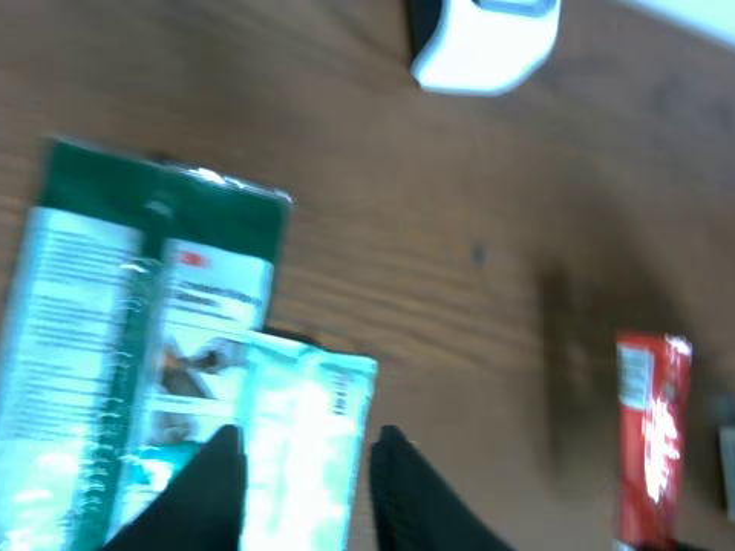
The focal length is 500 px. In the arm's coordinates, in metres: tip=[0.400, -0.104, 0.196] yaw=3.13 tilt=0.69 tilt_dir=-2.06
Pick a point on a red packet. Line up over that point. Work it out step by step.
Red packet: at (654, 354)
Going straight down, the gripper lands at: (173, 384)
Gap right in the image ≈ 0.253 m
Gap up in the image ≈ 0.019 m
Image right, in the arm's axes = (cos(yaw), sin(yaw)) = (cos(3.13), sin(3.13)) = (-1.000, 0.012)
Image up, in the arm's axes = (-sin(yaw), cos(yaw)) = (-0.012, -1.000)
Move = gap right × image right + gap up × image up = 0.253 × (-1.000, 0.012) + 0.019 × (-0.012, -1.000) = (-0.253, -0.016) m
Target = tip + move = (0.400, -0.104) + (-0.253, -0.016) = (0.147, -0.120) m
Distance to move = √((-0.253)² + (-0.016)²) = 0.254 m
Already lined up (within 0.02 m)? 0.254 ≥ 0.02, so no
